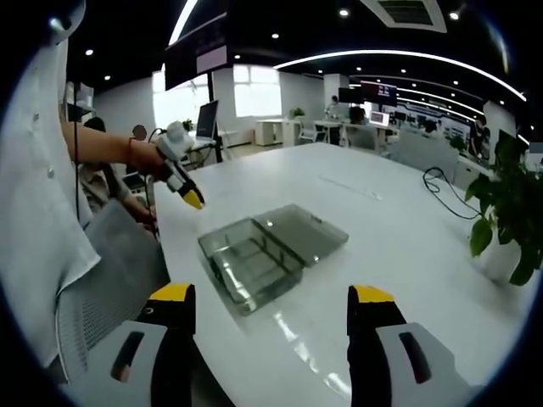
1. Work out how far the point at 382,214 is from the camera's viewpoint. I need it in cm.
about 42.2 centimeters
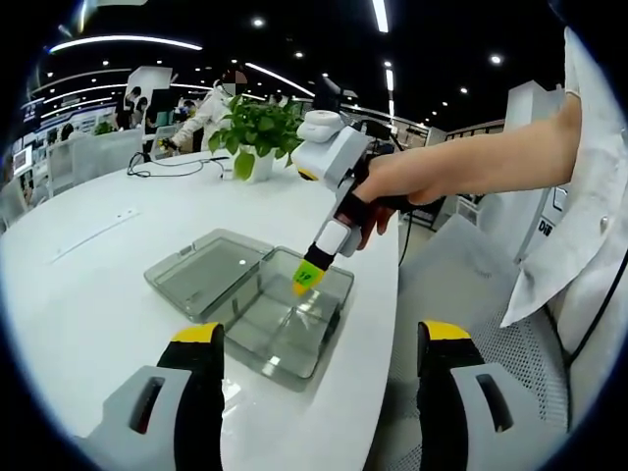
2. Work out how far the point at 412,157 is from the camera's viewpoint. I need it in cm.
about 16.8 centimeters
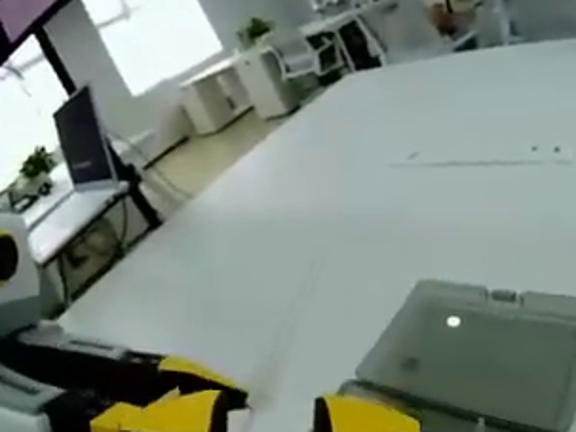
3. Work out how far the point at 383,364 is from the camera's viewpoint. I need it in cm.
about 28.7 centimeters
